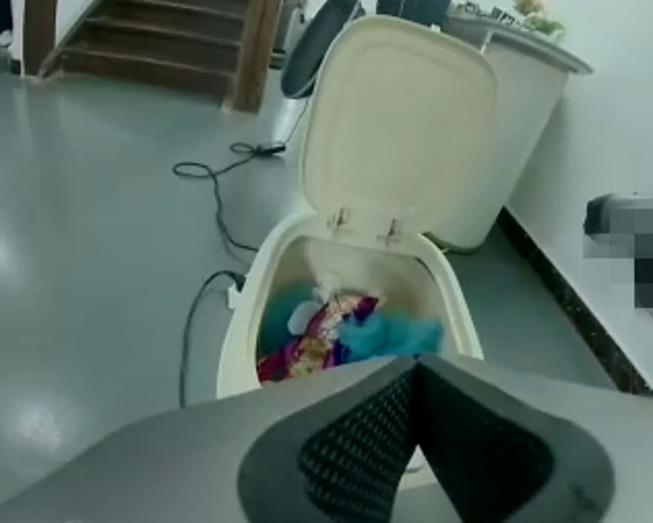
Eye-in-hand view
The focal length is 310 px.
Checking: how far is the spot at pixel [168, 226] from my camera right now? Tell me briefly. Close to 93.3 centimeters.
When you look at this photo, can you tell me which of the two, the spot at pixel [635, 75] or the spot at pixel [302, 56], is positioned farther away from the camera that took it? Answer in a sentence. The spot at pixel [302, 56] is more distant.
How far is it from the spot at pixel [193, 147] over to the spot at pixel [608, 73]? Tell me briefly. Best guess: 169.3 centimeters.
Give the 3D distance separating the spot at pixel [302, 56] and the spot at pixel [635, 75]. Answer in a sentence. They're about 125.5 centimeters apart.
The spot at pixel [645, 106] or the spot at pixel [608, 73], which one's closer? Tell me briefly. Should be the spot at pixel [645, 106].
